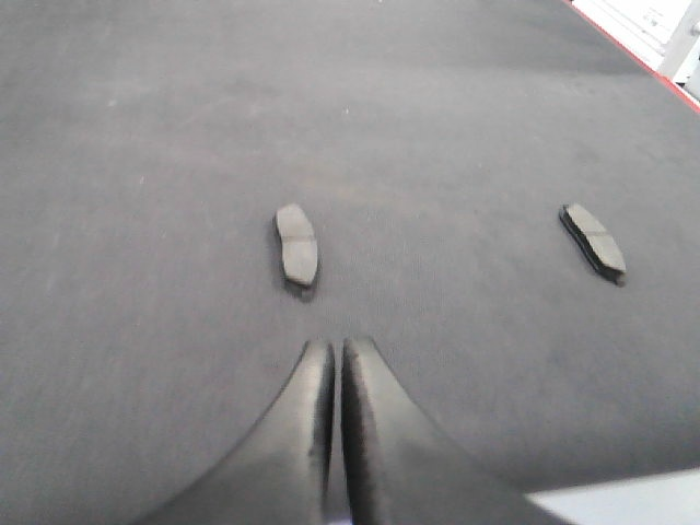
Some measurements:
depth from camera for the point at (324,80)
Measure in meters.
0.733 m
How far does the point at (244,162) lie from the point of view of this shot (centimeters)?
57.0 cm
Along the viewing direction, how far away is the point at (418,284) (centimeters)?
48.8 cm
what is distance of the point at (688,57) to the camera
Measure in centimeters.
95.5 cm
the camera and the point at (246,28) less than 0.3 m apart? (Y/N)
N
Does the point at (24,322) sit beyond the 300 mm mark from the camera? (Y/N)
Y
